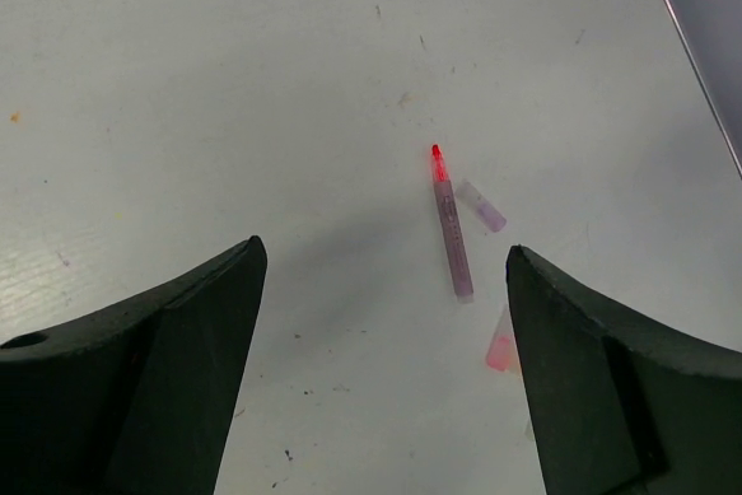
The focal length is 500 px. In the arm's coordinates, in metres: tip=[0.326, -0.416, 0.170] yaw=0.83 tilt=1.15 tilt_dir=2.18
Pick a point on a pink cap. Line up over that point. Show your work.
Pink cap: at (498, 353)
Spot straight below the gripper: (280, 278)
Error right in the image ≈ 0.147 m
Error up in the image ≈ -0.044 m
Image right, in the arm's axes = (cos(yaw), sin(yaw)) = (cos(0.83), sin(0.83)) = (0.675, 0.738)
Image up, in the arm's axes = (-sin(yaw), cos(yaw)) = (-0.738, 0.675)
Move = error right * image right + error up * image up = 0.147 * (0.675, 0.738) + (-0.044) * (-0.738, 0.675) = (0.132, 0.079) m
Goal = tip + move = (0.326, -0.416) + (0.132, 0.079) = (0.458, -0.337) m
Length of the move = sqrt(0.132^2 + 0.079^2) = 0.154 m
Lined up to begin with (within 0.02 m)? 0.154 >= 0.02, so no
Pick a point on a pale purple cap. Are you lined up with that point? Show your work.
Pale purple cap: at (483, 206)
Spot straight below the gripper: (280, 278)
Error right in the image ≈ 0.135 m
Error up in the image ≈ 0.054 m
Image right, in the arm's axes = (cos(yaw), sin(yaw)) = (cos(0.83), sin(0.83)) = (0.675, 0.738)
Image up, in the arm's axes = (-sin(yaw), cos(yaw)) = (-0.738, 0.675)
Move = error right * image right + error up * image up = 0.135 * (0.675, 0.738) + 0.054 * (-0.738, 0.675) = (0.051, 0.136) m
Goal = tip + move = (0.326, -0.416) + (0.051, 0.136) = (0.377, -0.280) m
Length of the move = sqrt(0.051^2 + 0.136^2) = 0.145 m
Lined up (within 0.02 m)? 0.145 >= 0.02, so no
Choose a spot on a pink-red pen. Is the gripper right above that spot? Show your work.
Pink-red pen: at (449, 229)
Spot straight below the gripper: (280, 278)
Error right in the image ≈ 0.108 m
Error up in the image ≈ 0.036 m
Image right, in the arm's axes = (cos(yaw), sin(yaw)) = (cos(0.83), sin(0.83)) = (0.675, 0.738)
Image up, in the arm's axes = (-sin(yaw), cos(yaw)) = (-0.738, 0.675)
Move = error right * image right + error up * image up = 0.108 * (0.675, 0.738) + 0.036 * (-0.738, 0.675) = (0.046, 0.104) m
Goal = tip + move = (0.326, -0.416) + (0.046, 0.104) = (0.372, -0.312) m
Length of the move = sqrt(0.046^2 + 0.104^2) = 0.114 m
Lined up (within 0.02 m)? 0.114 >= 0.02, so no
